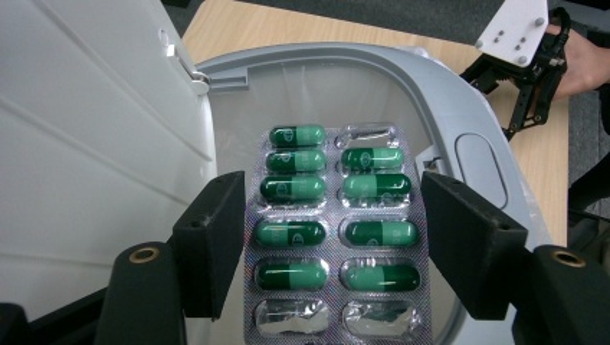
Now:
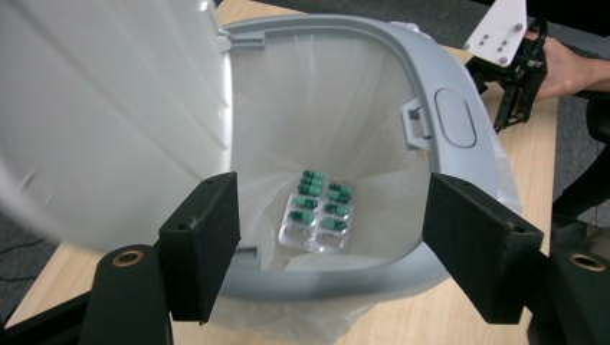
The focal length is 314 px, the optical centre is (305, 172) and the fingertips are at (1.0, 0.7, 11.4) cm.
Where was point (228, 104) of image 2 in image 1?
[210, 157]
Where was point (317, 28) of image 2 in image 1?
[308, 59]
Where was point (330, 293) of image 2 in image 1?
out of view
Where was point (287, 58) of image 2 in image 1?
[275, 92]
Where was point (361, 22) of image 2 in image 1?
[361, 51]
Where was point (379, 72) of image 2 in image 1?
[383, 102]
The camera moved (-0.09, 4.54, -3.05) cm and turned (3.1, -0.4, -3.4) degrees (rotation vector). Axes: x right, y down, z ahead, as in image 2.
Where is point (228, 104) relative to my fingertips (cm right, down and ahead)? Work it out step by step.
Match in image 1: (210, 157)
Lens distortion: small
Corrected for the turn = (210, 157) rotated by (-3.1, 0.4, 3.4) degrees = (213, 168)
Disparity in y = 168 − 104 = 64 px
Pixels from centre = 168 − 172 = -4 px
Depth = (focal length × move down − pixels from centre × move ahead) / disparity = (314 × 4.54 − (-4) × (-3.05)) / 64 = (1425.56 − 12.2) / 64 = 1413.36 / 64 = 22.1 cm
Right of the camera = (x − centre x) × depth / focal length = (228 − 305) × 22.1 / 314 = -5.4 cm
Down from the camera = (y − centre y) × depth / focal length = (104 − 172) × 22.1 / 314 = -4.8 cm
Offset = (right, down, depth) − fingertips = (-5.4, -4.8, 22.1) − (1.0, 0.7, 11.4) = (-6.4, -5.5, 10.7) cm
Would the fingertips close on that exact spot? no
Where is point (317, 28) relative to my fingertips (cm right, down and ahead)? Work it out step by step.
Match in image 1: (308, 59)
Lens distortion: small
Corrected for the turn = (308, 59) rotated by (-3.1, 0.4, 3.4) degrees = (316, 78)
Disparity in y = 78 − 28 = 50 px
Pixels from centre = 78 − 172 = -94 px
Depth = (focal length × move down − pixels from centre × move ahead) / disparity = (314 × 4.54 − (-94) × (-3.05)) / 50 = (1425.56 − 286.7) / 50 = 1138.86 / 50 = 22.8 cm
Right of the camera = (x − centre x) × depth / focal length = (317 − 305) × 22.8 / 314 = 0.9 cm
Down from the camera = (y − centre y) × depth / focal length = (28 − 172) × 22.8 / 314 = -10.5 cm
Offset = (right, down, depth) − fingertips = (0.9, -10.5, 22.8) − (1.0, 0.7, 11.4) = (-0.1, -11.2, 11.4) cm
Would the fingertips close on that exact spot? no
